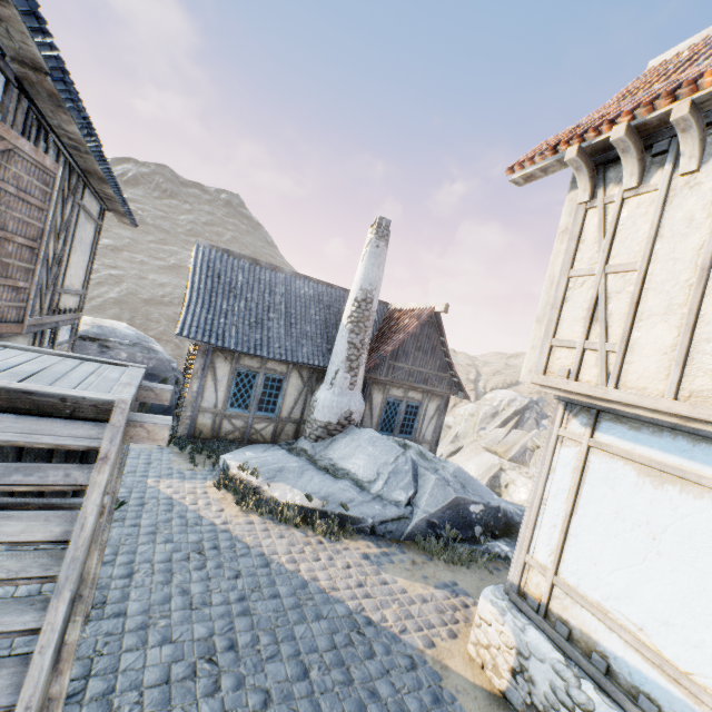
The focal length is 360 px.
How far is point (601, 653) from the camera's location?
12.8 ft

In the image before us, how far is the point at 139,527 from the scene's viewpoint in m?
6.15

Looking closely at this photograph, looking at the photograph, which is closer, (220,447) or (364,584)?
(364,584)

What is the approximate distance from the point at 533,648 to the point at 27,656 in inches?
200

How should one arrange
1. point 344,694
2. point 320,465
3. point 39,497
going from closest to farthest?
point 39,497, point 344,694, point 320,465

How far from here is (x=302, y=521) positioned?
768cm

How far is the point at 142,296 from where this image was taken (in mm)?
44781

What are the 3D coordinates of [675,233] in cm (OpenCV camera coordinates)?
(323, -124, 359)

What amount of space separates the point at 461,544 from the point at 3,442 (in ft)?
27.1

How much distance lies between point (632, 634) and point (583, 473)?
1616 millimetres

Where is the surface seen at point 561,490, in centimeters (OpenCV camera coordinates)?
(270, 177, 469)

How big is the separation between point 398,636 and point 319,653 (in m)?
1.26

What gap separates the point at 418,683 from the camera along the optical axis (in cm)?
447

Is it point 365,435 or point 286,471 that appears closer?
point 286,471

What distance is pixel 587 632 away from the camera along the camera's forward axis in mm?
4062

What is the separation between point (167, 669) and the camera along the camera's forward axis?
3.90m

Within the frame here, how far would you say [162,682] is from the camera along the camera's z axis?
3.75m

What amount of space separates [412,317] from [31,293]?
34.1 ft

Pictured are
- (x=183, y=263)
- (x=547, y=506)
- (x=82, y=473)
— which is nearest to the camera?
(x=82, y=473)

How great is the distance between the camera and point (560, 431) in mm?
4840

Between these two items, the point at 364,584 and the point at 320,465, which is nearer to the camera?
the point at 364,584

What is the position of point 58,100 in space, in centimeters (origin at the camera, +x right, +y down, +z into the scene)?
(-331, -284, 396)

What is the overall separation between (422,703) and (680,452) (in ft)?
13.4
